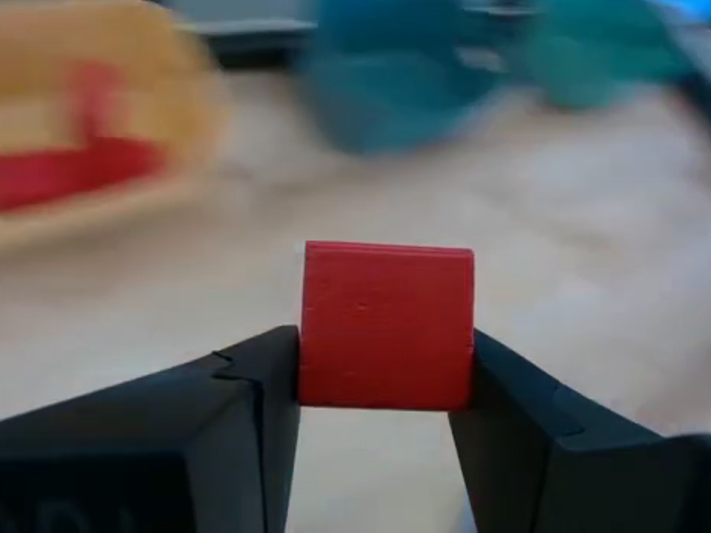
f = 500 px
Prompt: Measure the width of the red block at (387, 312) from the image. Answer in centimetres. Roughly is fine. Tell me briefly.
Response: 3 cm

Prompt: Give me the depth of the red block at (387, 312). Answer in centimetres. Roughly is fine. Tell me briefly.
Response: Looks like 9 cm.

